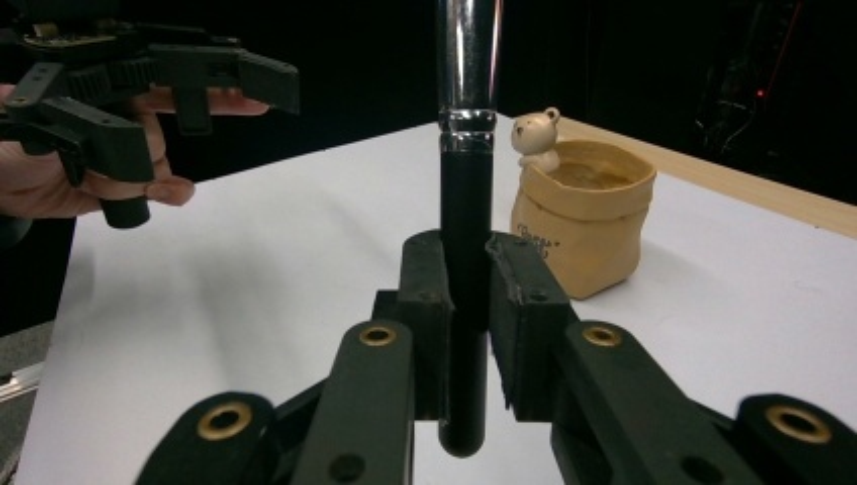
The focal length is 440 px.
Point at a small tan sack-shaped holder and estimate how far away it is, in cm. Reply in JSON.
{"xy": [581, 205], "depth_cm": 23.8}
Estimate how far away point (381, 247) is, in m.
0.34
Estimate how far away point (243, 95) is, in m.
0.25
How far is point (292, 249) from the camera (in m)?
0.35
